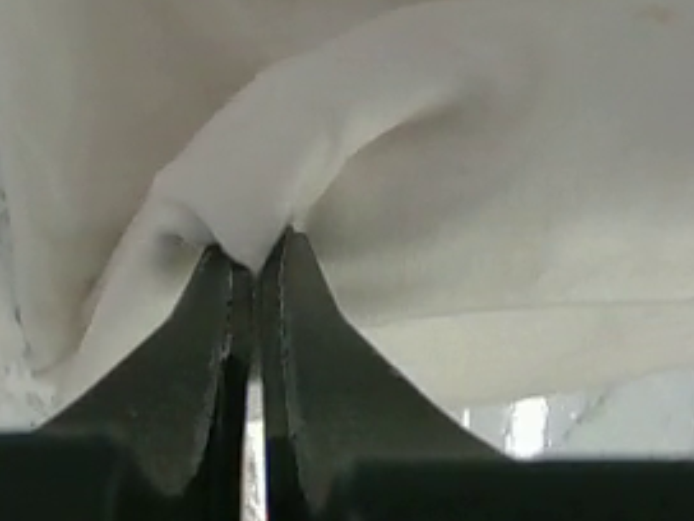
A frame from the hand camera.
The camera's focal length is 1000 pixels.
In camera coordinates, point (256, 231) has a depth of 0.13 m.
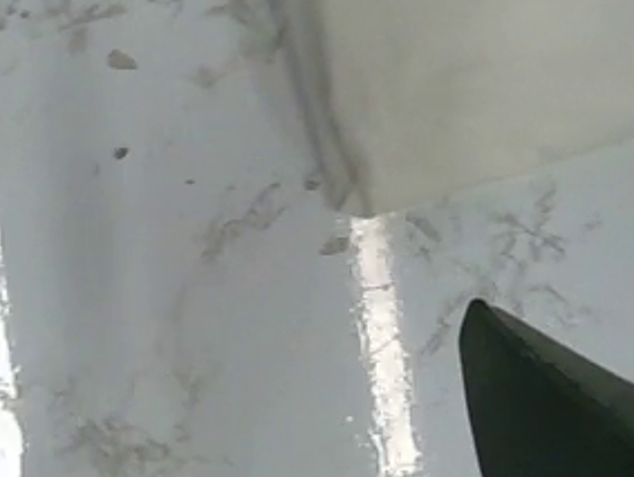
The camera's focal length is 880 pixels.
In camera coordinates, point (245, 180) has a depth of 0.32 m.
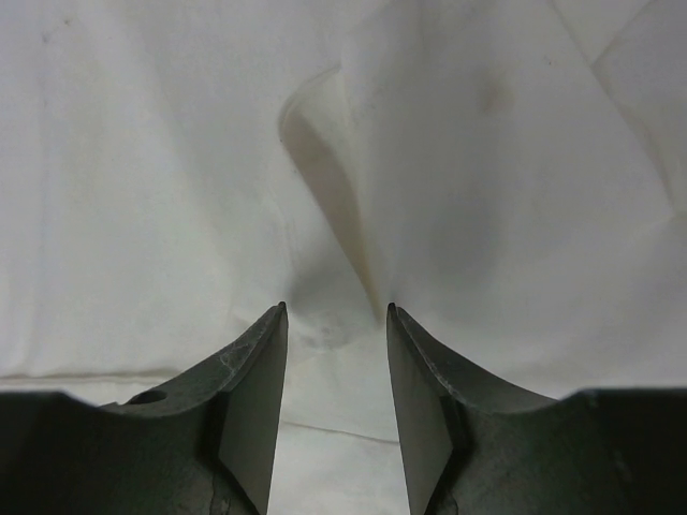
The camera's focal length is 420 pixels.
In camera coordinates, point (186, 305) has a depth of 0.19 m.
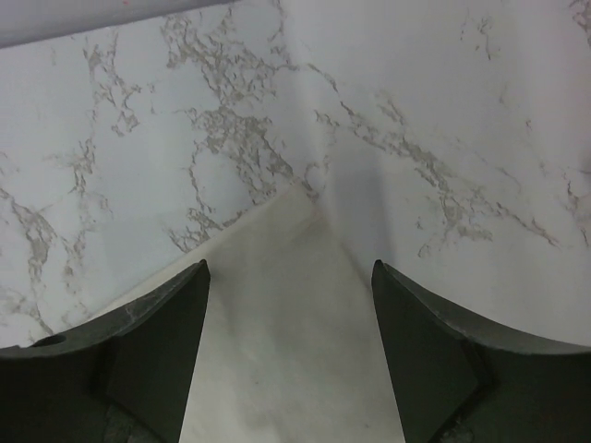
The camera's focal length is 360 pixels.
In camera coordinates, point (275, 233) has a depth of 0.16 m.
